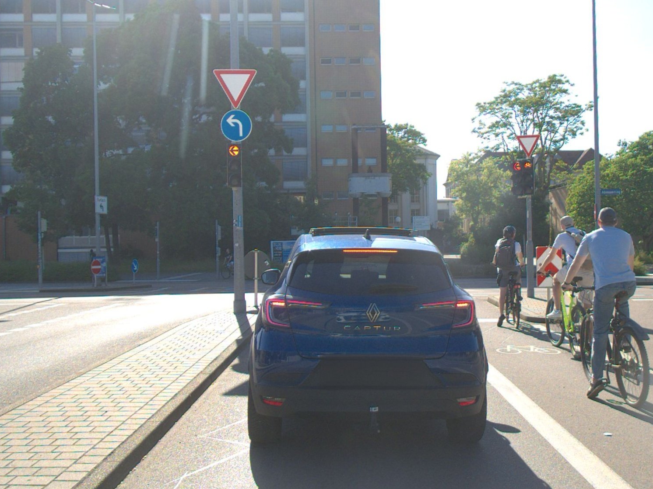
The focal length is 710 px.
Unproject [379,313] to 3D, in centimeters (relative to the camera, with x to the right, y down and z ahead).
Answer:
(36, 45, 478)

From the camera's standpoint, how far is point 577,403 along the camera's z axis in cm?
659

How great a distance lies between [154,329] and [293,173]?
222 feet

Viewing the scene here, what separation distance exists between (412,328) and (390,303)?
0.23 m

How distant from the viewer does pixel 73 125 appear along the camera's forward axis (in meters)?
50.3

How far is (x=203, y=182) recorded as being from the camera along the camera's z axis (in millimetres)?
52667

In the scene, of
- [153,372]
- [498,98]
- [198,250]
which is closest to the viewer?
[153,372]

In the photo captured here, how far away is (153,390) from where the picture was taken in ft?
22.3

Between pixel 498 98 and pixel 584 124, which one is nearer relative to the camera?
pixel 498 98

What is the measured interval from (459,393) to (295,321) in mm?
1232

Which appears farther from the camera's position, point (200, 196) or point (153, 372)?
point (200, 196)

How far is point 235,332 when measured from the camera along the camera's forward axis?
10.9 m

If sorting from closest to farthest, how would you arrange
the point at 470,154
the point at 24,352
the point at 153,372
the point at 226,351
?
1. the point at 153,372
2. the point at 226,351
3. the point at 24,352
4. the point at 470,154

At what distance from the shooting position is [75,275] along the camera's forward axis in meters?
45.9

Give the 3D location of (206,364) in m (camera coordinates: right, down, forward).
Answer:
(-1.35, 1.29, 8.08)

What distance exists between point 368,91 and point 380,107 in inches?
85.7

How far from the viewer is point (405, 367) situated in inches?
189

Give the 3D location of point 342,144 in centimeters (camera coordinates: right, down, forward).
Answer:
(178, -1078, 7951)

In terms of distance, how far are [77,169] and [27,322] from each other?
3712cm

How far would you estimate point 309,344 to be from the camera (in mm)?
4867

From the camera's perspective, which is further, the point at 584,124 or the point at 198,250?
the point at 584,124

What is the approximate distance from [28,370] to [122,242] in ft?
198

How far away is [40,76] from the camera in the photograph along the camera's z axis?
5094cm
